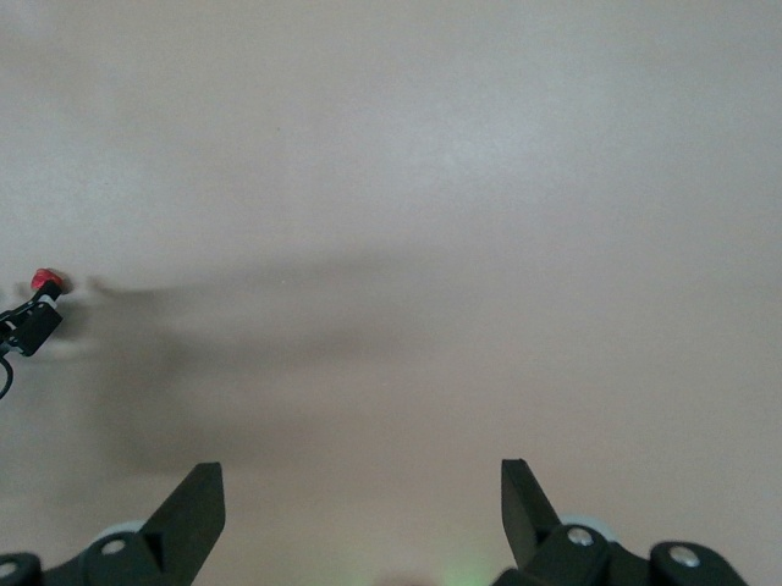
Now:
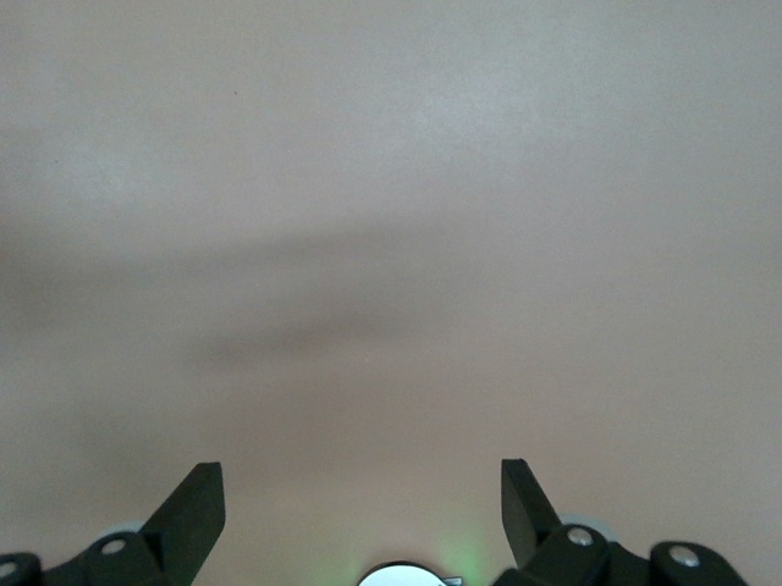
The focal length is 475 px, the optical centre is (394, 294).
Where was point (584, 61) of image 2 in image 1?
[601, 116]
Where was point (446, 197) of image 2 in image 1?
[468, 233]
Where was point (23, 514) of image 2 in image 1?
[34, 523]
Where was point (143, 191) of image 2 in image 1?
[183, 213]
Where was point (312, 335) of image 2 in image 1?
[333, 358]
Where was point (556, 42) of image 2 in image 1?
[576, 98]
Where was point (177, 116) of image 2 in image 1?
[222, 146]
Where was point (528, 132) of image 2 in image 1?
[547, 177]
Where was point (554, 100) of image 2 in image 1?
[572, 150]
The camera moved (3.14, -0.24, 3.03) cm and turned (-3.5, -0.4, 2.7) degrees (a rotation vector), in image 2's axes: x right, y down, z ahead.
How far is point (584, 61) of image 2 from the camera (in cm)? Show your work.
In image 1: (601, 116)
Lens distortion: small
Corrected for the turn = (601, 116) rotated by (3.5, 0.4, -2.7) degrees = (601, 71)
Parallax in x = 601 − 584 = 17 px
Pixels from centre = 601 − 394 = 207 px
Depth = (focal length × move right − pixels from centre × move ahead) / parallax = (475 × 3.14 − 207 × 3.03) / 17 = (1491.5 − 627.21) / 17 = 864.29 / 17 = 50.8 cm
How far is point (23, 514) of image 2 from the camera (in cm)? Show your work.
In image 1: (34, 523)
Lens distortion: small
Corrected for the turn = (34, 523) rotated by (3.5, 0.4, -2.7) degrees = (59, 503)
Parallax in x = 59 − 23 = 36 px
Pixels from centre = 59 − 394 = -335 px
Depth = (focal length × move right − pixels from centre × move ahead) / parallax = (475 × 3.14 − (-335) × 3.03) / 36 = (1491.5 − (-1015.05)) / 36 = 2506.55 / 36 = 69.6 cm
